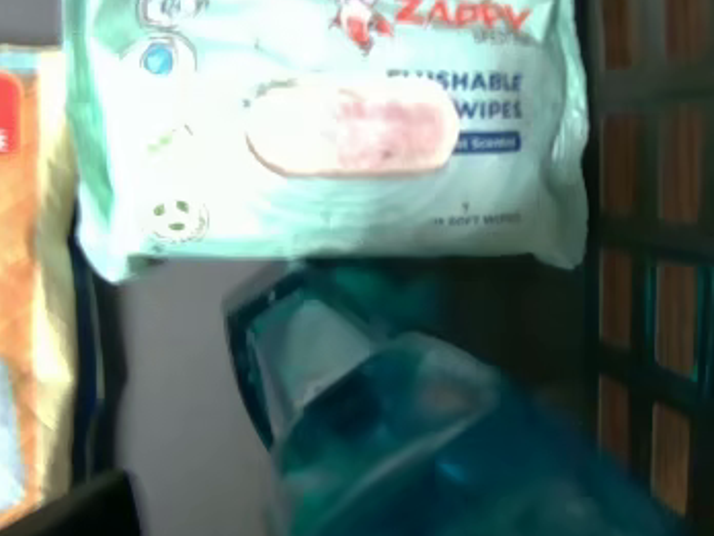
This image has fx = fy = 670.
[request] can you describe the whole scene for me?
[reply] a pale green pack of zappy flushable wipes lies across the top, with a blurry, shiny teal object below it. part of an orange pack shows at the left edge, and a dark grid with brown showing through its openings runs down the right side. the surface in the middle is grey.
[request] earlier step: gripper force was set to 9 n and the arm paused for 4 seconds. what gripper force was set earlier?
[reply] 9 n
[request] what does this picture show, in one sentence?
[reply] a close-up view of a pack of wipes, a blurry glossy teal item and part of an orange pack, next to a dark lattice-like side.
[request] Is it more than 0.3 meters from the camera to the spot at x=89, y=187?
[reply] No.
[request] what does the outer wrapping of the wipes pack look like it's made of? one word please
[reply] plastic
